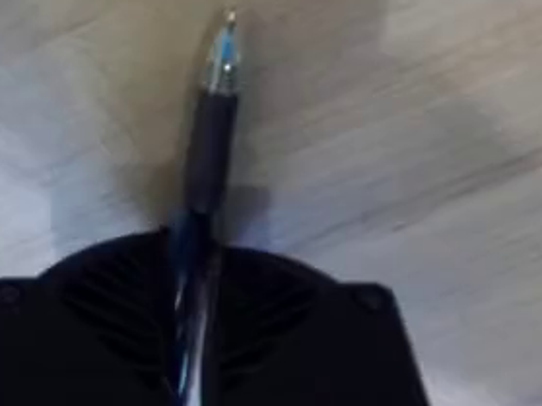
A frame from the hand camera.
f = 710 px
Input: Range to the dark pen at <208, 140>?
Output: In camera coordinates, the dark pen at <208, 140> has a depth of 18.2 cm.
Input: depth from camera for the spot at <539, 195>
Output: The range from the camera to the spot at <539, 195> is 21.1 cm.
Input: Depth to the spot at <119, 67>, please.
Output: The spot at <119, 67> appears at a camera distance of 18.0 cm.
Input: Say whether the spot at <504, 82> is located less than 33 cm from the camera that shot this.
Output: yes
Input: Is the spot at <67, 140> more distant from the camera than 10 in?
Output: no
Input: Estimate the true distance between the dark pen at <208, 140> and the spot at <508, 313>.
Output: The real-world distance between the dark pen at <208, 140> and the spot at <508, 313> is approximately 11.3 cm.
